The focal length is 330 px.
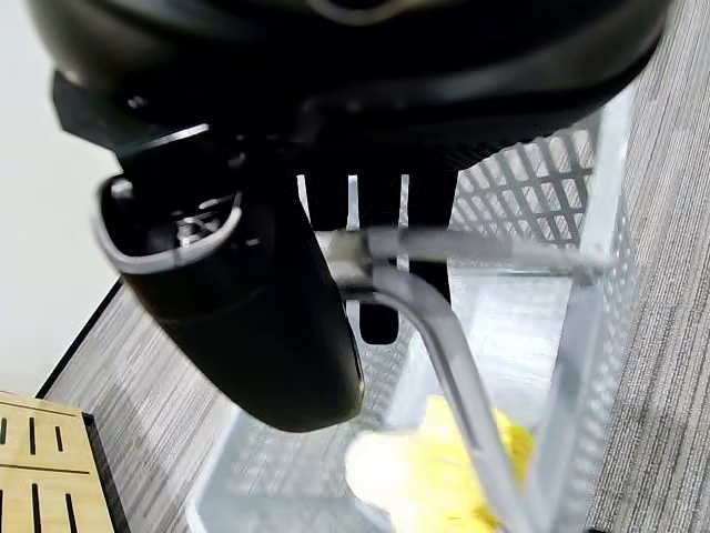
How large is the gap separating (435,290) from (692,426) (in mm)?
612

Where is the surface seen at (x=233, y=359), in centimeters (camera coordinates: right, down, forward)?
(-2.5, 1.7, 6.9)

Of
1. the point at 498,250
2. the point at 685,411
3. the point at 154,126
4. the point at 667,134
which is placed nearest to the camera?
the point at 154,126

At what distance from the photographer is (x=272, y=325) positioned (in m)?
0.066

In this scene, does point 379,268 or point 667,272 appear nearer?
point 379,268

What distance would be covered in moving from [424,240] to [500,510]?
15.2 cm

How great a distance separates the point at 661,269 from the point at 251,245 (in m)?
0.752

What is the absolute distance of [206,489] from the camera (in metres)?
0.273

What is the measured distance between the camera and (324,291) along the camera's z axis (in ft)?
0.241

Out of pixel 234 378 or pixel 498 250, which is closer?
pixel 234 378

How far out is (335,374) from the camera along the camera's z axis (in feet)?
0.275

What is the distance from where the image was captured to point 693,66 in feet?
2.328

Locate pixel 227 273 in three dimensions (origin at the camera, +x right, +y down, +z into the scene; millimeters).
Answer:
(-21, -1, 57)

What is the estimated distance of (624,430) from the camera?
50.7 cm

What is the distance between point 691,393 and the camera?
0.479m

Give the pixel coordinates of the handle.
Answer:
(444, 333)

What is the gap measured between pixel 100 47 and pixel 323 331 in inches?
2.34

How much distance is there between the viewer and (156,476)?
3.832ft
